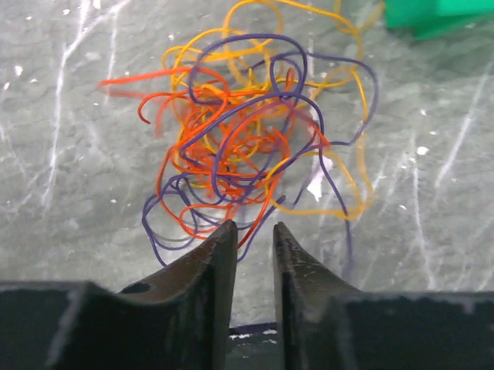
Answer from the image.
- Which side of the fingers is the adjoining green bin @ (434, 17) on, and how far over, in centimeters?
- For the adjoining green bin @ (434, 17): 9.0 centimeters right.
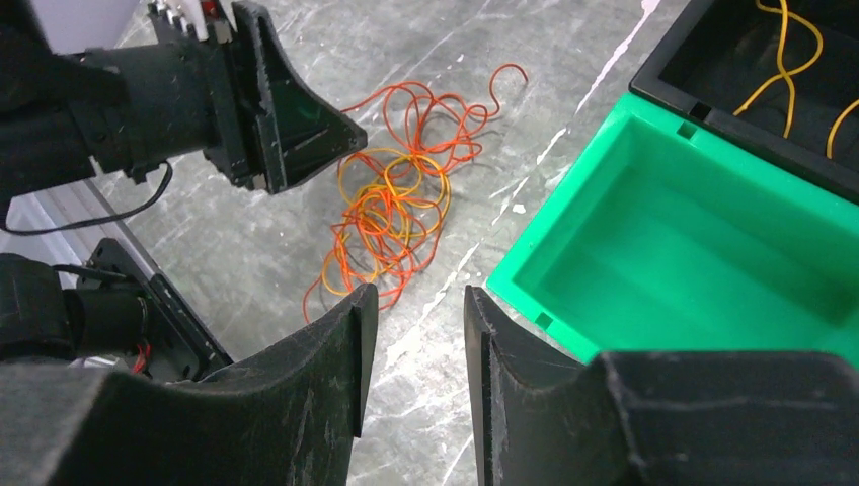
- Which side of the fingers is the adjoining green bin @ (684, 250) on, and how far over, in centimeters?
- For the adjoining green bin @ (684, 250): 15.5 centimeters right.
